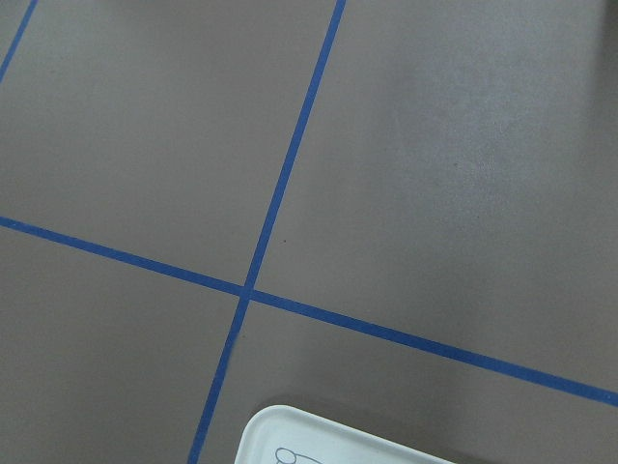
<question>Compare the depth of the spot at pixel (91, 297) and the spot at pixel (439, 269); which is closer to the camera?
Options: the spot at pixel (439, 269) | the spot at pixel (91, 297)</question>
<answer>the spot at pixel (439, 269)</answer>
<question>From the viewpoint of this shot, is the spot at pixel (19, 376) under 30 cm away?
Options: No | Yes</question>
<answer>No</answer>
<question>Tell me the distance from the camera to the spot at pixel (478, 112).
Options: 41.9 cm | 85.9 cm</question>
<answer>41.9 cm</answer>
<question>How far do you reckon the spot at pixel (91, 297) is from the spot at pixel (19, 376)?
Options: 21.3 cm | 10.7 cm</question>
<answer>10.7 cm</answer>
<question>What distance is the spot at pixel (199, 199) from the camera at?
Options: 86.8 cm | 45.6 cm</question>
<answer>45.6 cm</answer>
